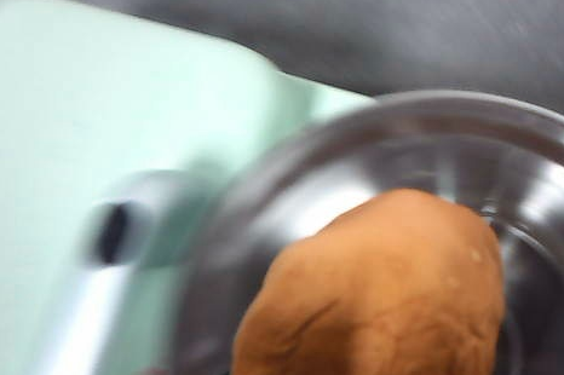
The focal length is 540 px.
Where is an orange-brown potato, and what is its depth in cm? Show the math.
Position in the image: (363, 348)
Edges: (234, 362), (493, 362)
Size in pixels = 493 - 234 = 259 px
Physical size ≈ 4.2 cm
Distance from the camera = focal length × physical size / size in pixels = 540 × 4.2 / 259 = 8.8 cm
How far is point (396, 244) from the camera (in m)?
0.087
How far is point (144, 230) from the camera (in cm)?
18.3
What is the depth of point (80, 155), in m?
0.230
